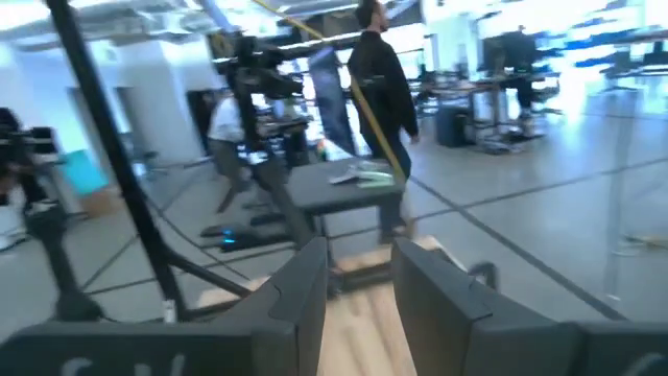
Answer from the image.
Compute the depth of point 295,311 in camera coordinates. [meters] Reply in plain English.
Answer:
The distance from the camera to point 295,311 is 0.061 meters.
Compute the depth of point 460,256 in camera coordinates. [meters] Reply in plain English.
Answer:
The distance from the camera to point 460,256 is 2.441 meters.
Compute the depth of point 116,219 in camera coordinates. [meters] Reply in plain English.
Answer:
The distance from the camera to point 116,219 is 4.289 meters.
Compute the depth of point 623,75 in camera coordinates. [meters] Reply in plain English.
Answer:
The distance from the camera to point 623,75 is 4.238 meters.
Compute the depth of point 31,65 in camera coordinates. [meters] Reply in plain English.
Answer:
The distance from the camera to point 31,65 is 4.185 meters.
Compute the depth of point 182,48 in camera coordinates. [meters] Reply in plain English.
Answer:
The distance from the camera to point 182,48 is 4.888 meters.
